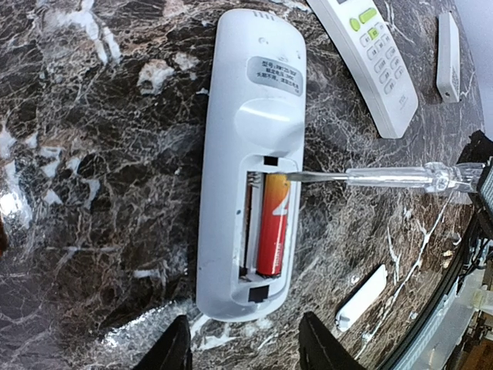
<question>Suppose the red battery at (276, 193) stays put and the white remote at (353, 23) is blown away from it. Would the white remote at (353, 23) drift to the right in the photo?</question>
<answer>Yes</answer>
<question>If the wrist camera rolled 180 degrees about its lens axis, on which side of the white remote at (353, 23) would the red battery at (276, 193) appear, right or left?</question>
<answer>Right</answer>
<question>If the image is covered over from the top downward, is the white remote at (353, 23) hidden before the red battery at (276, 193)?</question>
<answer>Yes</answer>
